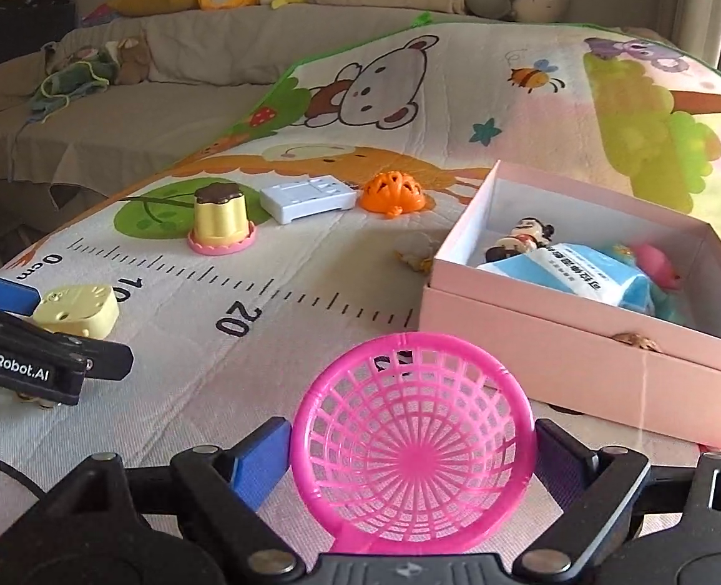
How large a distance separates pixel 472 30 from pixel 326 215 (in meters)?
0.51

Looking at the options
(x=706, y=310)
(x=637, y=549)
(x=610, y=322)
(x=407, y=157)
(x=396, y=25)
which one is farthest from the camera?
(x=396, y=25)

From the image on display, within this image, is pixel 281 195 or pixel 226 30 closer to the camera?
pixel 281 195

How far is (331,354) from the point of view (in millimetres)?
264

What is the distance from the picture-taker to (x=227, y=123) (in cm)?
95.5

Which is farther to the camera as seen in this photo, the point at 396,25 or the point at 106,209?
the point at 396,25

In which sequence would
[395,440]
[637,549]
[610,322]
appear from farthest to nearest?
[610,322] > [395,440] > [637,549]

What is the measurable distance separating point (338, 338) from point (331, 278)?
2.62 inches

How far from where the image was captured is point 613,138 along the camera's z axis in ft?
1.56

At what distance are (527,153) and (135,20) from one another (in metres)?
1.75

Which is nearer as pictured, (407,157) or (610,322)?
(610,322)

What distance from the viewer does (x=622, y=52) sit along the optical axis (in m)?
0.52

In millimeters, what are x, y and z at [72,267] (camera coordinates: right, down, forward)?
(-237, -23, 328)

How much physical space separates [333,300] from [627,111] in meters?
0.45

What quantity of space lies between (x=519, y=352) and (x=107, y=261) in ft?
1.03

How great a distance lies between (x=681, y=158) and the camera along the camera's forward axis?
424mm

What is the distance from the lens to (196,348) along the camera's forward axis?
262 millimetres

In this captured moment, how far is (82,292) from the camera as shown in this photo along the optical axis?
25.7 cm

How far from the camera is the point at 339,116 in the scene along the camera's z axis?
77.5 cm

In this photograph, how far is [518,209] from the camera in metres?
0.38

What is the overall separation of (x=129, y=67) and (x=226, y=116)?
884mm

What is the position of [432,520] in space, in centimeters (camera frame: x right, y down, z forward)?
(2.0, 6.7, 12.3)

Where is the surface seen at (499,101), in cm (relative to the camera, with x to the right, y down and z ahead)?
(18.4, -26.4, 58.0)
